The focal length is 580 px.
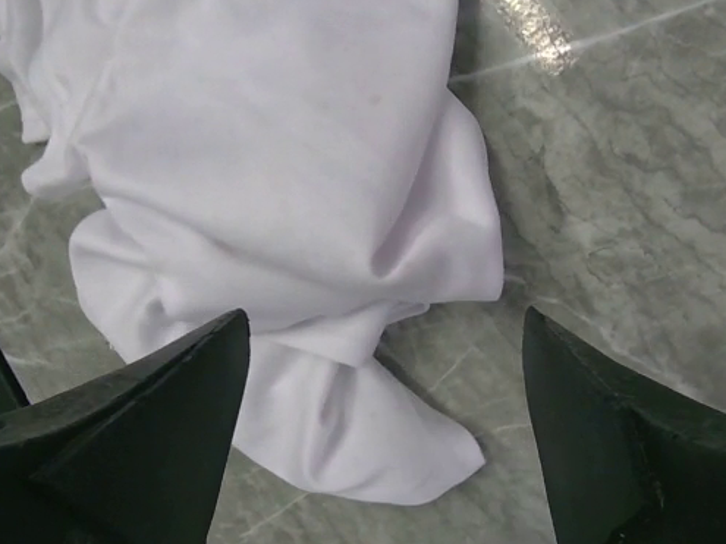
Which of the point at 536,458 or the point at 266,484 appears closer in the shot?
the point at 536,458

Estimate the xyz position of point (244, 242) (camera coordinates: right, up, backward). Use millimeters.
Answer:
(-37, 9, -186)

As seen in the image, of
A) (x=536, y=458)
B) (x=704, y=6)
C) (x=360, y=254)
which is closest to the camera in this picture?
(x=360, y=254)

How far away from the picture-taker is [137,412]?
0.09 meters

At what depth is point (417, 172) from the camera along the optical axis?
0.592 ft

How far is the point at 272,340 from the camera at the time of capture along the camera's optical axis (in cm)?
23.6

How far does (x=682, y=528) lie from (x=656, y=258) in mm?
164

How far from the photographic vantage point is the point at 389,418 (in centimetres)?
23.2

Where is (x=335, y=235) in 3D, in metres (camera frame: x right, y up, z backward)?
(-0.008, 0.011, -0.169)

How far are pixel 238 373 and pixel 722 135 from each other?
17.9 centimetres

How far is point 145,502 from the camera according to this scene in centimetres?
9.5

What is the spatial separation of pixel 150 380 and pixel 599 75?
185 millimetres

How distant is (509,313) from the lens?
8.97 inches

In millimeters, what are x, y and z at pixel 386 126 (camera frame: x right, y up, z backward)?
(7, 45, -177)

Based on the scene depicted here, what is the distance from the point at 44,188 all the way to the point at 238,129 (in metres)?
0.11

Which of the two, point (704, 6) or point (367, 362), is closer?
point (704, 6)

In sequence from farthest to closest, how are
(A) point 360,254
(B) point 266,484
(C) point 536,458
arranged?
(B) point 266,484, (C) point 536,458, (A) point 360,254

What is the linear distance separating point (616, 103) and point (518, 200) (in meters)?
0.05

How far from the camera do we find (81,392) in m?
0.10

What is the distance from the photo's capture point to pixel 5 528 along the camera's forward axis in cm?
6.4

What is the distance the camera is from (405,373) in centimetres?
24.8

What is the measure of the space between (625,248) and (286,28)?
14.5 centimetres

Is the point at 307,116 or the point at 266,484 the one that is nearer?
the point at 307,116
